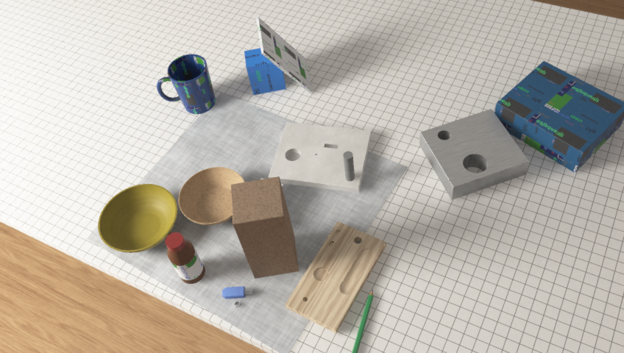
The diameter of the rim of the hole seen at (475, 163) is 4.5 cm.
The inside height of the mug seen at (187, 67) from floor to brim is 10.1 cm.
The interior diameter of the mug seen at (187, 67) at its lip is 7.8 cm.
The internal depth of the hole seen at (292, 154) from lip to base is 1.4 cm.
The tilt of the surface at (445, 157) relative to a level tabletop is 0 deg.
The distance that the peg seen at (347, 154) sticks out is 6.9 cm.
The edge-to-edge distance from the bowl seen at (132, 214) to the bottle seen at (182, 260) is 4.8 cm.
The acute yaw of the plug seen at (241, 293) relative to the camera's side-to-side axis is 1 deg.
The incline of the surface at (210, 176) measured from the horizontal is 57 deg.
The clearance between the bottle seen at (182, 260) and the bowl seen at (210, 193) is 5.7 cm.
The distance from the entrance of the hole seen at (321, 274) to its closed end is 0.4 cm.
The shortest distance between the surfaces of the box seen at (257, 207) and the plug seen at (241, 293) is 2.1 cm.
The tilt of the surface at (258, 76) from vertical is 0 deg.
